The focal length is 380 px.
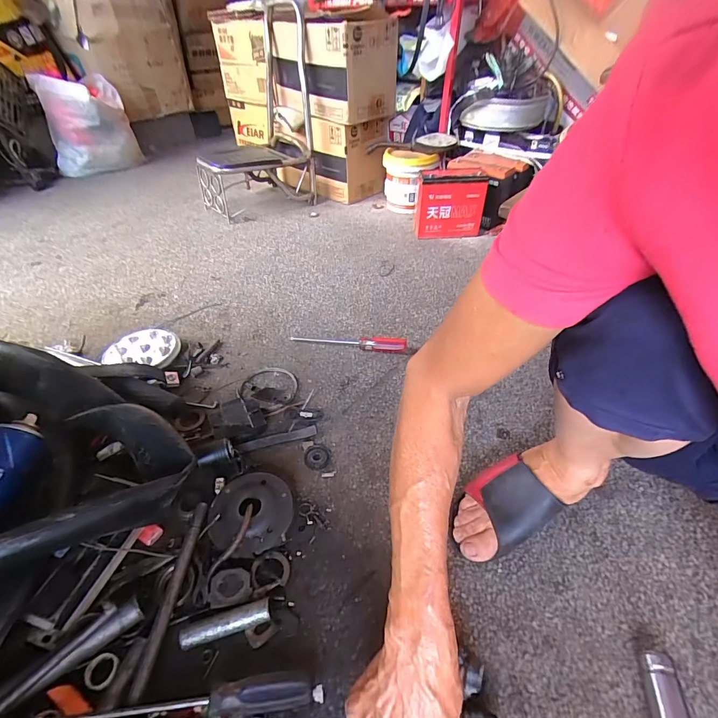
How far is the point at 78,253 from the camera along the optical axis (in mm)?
1038

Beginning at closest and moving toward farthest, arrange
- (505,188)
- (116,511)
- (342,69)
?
(116,511)
(342,69)
(505,188)

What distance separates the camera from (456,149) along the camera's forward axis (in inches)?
44.62

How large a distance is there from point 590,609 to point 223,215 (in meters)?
1.274

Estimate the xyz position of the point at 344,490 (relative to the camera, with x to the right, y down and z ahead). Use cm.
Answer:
(-2.0, 18.2, 52.2)

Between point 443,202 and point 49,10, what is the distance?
141.3 centimetres

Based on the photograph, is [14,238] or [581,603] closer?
[581,603]

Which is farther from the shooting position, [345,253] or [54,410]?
[345,253]

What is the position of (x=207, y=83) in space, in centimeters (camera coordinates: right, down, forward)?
(-64.0, -116.4, 158.5)

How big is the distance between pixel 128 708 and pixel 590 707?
0.430 meters

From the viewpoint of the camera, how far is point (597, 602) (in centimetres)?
42.2

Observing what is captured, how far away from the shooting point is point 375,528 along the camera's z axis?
0.484m

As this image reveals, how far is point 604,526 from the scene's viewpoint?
18.91 inches

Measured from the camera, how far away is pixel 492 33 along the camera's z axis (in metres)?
1.049

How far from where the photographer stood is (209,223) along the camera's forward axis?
118.2 centimetres

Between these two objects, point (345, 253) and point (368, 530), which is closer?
point (368, 530)

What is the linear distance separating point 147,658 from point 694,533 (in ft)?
2.111

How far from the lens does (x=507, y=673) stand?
37.8 cm

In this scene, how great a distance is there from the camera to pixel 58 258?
1018 mm

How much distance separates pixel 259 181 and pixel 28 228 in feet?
2.330

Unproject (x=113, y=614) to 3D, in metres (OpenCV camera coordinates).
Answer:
(-0.247, 0.257, 0.377)

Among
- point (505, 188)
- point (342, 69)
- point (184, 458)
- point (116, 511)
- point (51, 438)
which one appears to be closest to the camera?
point (116, 511)

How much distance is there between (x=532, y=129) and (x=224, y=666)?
4.497ft
